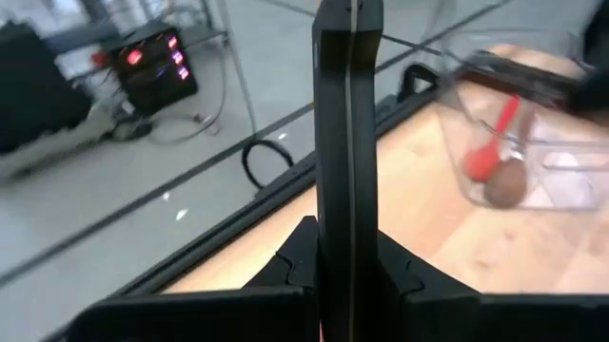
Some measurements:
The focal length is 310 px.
* **the point at (274, 207) compared to the point at (105, 209), nearer:** the point at (274, 207)
* **larger camera distance the point at (124, 148) or the point at (79, 262):** the point at (124, 148)
* **measured depth of the point at (151, 114):** 7.2 ft
* **camera depth of the point at (298, 273):** 0.2 ft
* **distance from camera to the point at (418, 27):** 9.6 ft
